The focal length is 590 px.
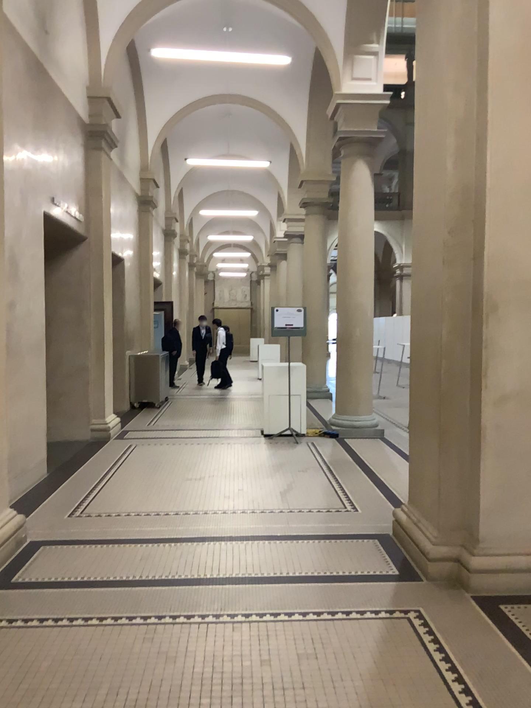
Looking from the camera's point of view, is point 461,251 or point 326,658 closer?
point 326,658

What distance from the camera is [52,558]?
12.7 ft

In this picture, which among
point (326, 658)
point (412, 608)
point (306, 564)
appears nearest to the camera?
point (326, 658)

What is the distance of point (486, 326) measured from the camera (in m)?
3.49

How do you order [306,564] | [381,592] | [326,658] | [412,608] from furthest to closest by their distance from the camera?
[306,564] > [381,592] > [412,608] > [326,658]

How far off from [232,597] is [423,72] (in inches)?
134

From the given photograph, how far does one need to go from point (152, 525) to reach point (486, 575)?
2.39 m

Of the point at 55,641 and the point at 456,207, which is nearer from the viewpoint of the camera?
the point at 55,641

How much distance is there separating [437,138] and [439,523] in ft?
7.87

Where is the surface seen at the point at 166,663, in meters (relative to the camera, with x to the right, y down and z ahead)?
(-0.45, 1.46, 2.70)

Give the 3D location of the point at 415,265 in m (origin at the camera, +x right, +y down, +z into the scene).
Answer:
(0.97, -0.52, 3.79)

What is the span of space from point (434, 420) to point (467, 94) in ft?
6.57

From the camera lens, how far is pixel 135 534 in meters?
4.31

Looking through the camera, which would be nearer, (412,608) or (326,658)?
(326,658)

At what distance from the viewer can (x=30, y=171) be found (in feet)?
14.3

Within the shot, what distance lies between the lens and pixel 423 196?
3.69m

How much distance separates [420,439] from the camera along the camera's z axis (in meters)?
3.75

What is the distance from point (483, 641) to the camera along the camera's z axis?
290cm

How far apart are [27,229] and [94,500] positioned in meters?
2.28

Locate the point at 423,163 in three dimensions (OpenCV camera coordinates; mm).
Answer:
(993, -1145, 3674)

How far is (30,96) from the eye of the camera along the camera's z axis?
14.4ft

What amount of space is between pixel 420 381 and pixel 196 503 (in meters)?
2.25

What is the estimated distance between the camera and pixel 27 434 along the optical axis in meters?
4.50
